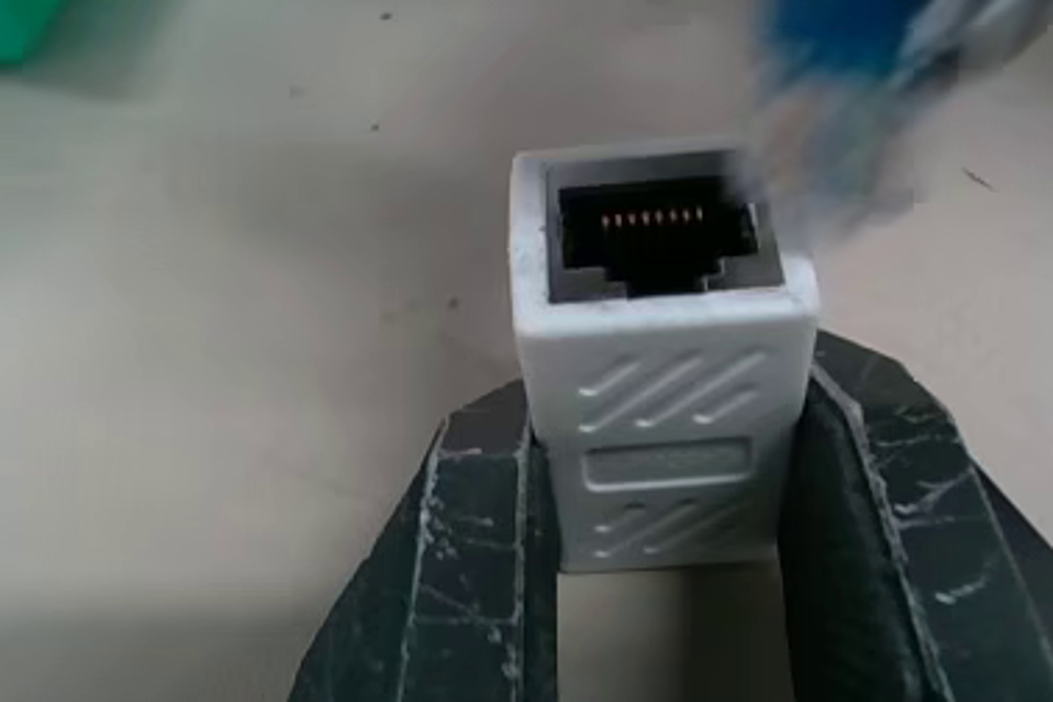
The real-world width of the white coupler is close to 2.0 centimetres.
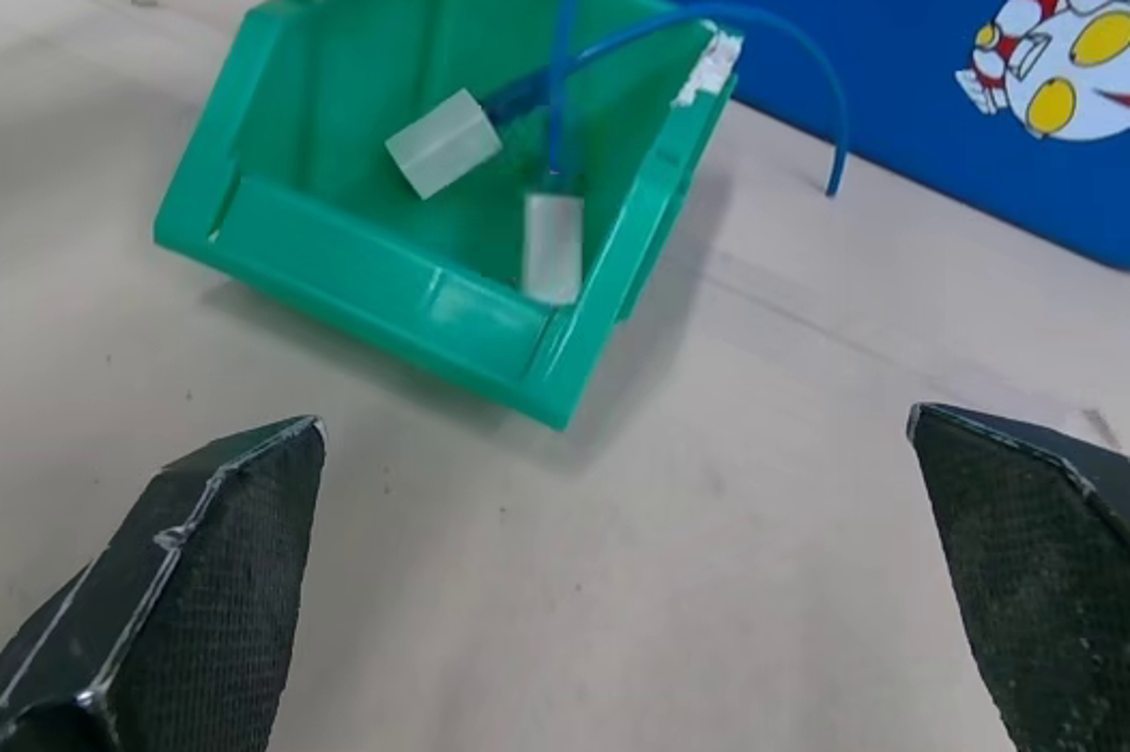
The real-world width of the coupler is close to 2.1 centimetres.
